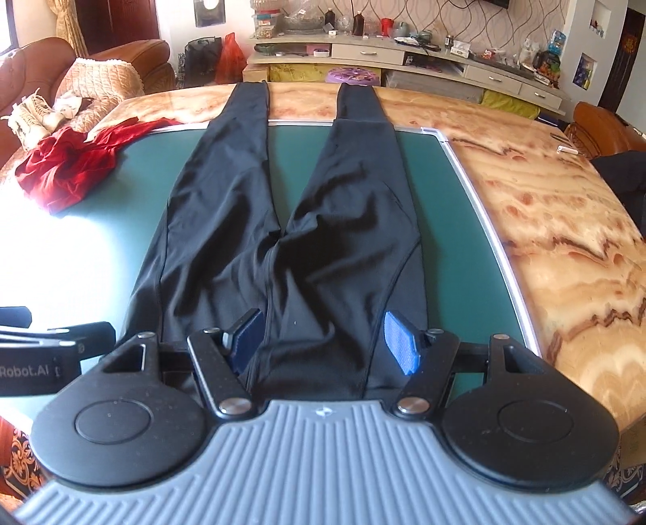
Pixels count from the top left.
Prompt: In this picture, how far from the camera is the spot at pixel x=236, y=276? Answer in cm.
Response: around 29.3 centimeters

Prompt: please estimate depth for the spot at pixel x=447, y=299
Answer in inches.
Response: around 11.7 inches

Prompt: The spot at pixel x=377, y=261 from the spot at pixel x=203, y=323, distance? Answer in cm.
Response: around 18.7 centimeters

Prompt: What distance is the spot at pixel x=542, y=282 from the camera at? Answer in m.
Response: around 0.332 meters

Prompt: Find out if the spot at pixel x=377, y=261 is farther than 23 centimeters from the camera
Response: yes

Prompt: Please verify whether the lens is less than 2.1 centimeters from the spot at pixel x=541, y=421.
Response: no

